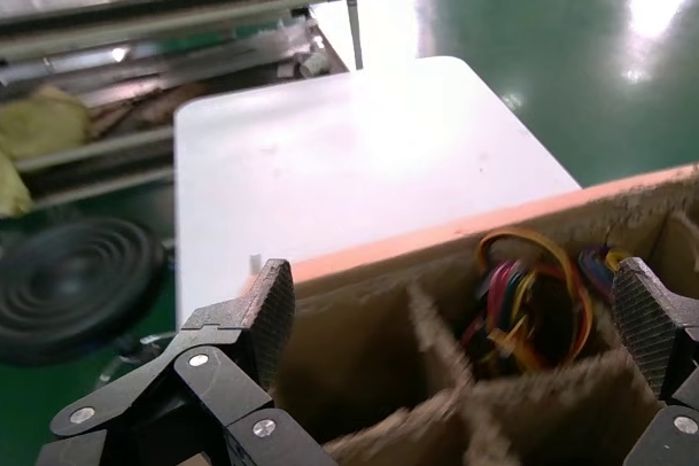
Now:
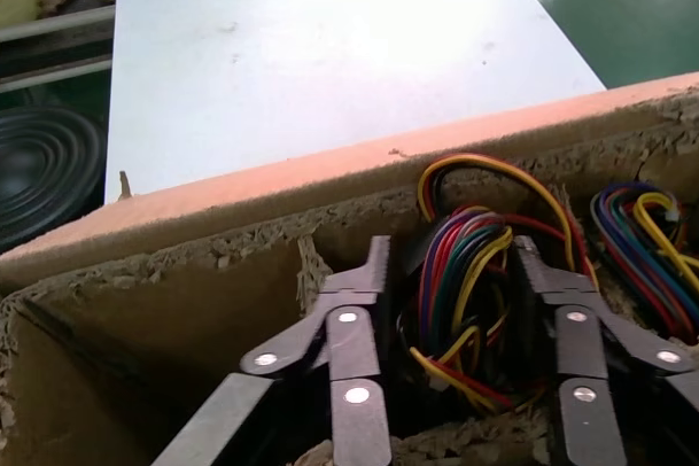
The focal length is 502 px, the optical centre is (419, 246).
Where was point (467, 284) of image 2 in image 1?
[517, 298]
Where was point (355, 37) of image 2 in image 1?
[375, 153]
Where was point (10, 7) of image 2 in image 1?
[63, 135]
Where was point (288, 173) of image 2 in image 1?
[396, 247]
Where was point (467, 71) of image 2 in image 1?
[469, 177]
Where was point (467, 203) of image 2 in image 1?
[506, 259]
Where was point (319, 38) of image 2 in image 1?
[346, 155]
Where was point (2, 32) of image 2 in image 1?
[56, 156]
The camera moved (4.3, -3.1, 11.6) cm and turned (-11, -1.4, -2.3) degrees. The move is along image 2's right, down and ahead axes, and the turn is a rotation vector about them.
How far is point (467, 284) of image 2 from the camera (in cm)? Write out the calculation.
In image 1: (517, 298)
Lens distortion: small
With the camera's turn undone = (517, 298) rotated by (11, 1.4, 2.3) degrees = (529, 206)
Disparity in y = 206 - 284 = -78 px
Pixels from centre = 206 - 246 = -40 px
Depth = (focal length * move down - pixels from centre * move ahead) / disparity = (502 * (-3.1) - (-40) * 11.6) / (-78) = (-1556.2 - (-464)) / (-78) = -1092.2 / (-78) = 14.0 cm
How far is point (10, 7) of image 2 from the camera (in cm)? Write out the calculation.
In image 1: (63, 135)
Lens distortion: small
With the camera's turn undone = (63, 135) rotated by (11, 1.4, 2.3) degrees = (65, 16)
Disparity in x = 65 - 10 = 55 px
Pixels from centre = 65 - 419 = -354 px
Depth = (focal length * move right - pixels from centre * move ahead) / disparity = (502 * 4.3 - (-354) * 11.6) / 55 = (2158.6 - (-4106.4)) / 55 = 6265 / 55 = 113.9 cm
